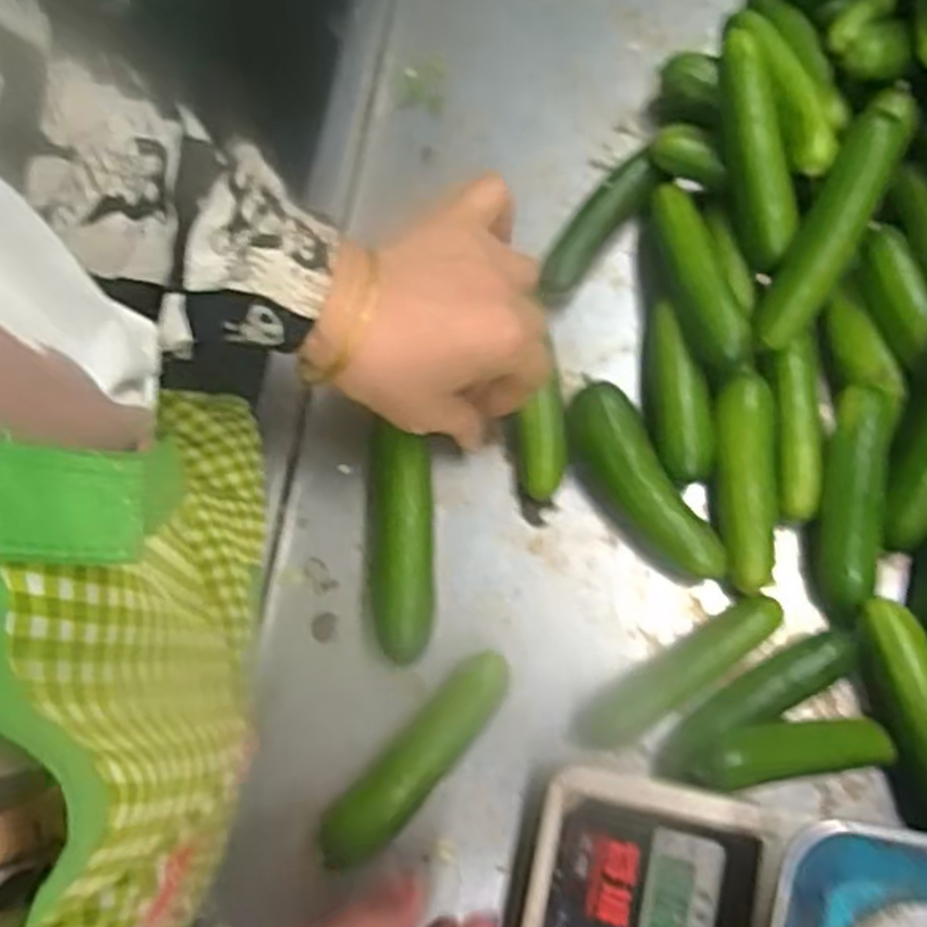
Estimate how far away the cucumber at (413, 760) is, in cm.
46.9
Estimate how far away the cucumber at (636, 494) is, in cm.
49.5
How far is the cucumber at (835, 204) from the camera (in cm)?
48.7
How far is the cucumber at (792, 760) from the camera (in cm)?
45.0
